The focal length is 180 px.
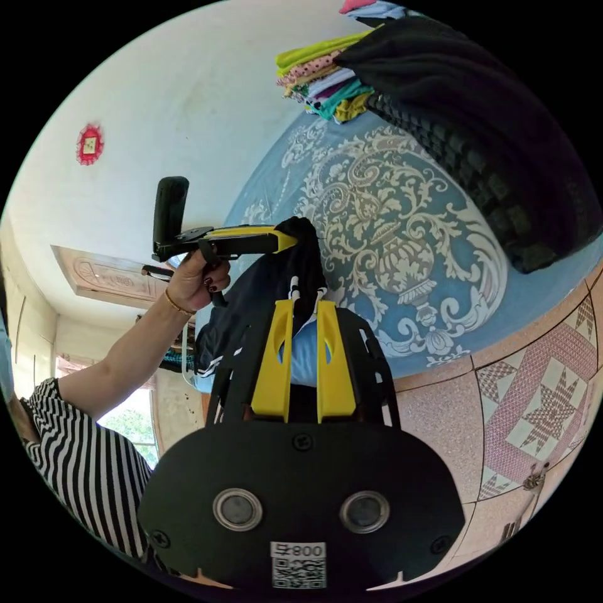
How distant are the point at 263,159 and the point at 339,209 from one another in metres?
0.854

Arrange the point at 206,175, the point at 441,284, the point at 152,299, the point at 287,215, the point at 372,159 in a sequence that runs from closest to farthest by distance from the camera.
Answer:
the point at 441,284 → the point at 372,159 → the point at 287,215 → the point at 206,175 → the point at 152,299

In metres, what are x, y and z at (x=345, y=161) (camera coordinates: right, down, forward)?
(0.099, -0.318, 0.305)

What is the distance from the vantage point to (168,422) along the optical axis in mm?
2310

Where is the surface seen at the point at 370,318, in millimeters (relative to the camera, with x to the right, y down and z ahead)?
(96, 17, 227)

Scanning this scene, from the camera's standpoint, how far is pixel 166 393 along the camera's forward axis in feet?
8.269

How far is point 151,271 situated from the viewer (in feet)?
4.618

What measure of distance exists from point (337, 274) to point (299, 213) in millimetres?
228

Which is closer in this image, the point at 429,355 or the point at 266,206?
the point at 429,355

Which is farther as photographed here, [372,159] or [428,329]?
[372,159]

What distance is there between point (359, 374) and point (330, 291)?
0.746 ft

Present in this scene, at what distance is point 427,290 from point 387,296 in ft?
0.172

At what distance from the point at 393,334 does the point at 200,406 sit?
3945mm

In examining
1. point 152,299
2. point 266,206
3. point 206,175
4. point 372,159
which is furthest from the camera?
point 152,299

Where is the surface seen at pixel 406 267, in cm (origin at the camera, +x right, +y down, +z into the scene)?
(13.4, -4.8, 19.7)

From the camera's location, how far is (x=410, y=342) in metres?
0.189

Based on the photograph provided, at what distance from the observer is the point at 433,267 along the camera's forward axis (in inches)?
6.66

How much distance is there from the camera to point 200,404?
2.895m

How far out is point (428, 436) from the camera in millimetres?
517

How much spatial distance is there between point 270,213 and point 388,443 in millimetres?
645

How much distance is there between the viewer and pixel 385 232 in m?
0.225

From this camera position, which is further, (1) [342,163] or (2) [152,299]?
(2) [152,299]

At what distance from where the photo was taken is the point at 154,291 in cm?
187.3
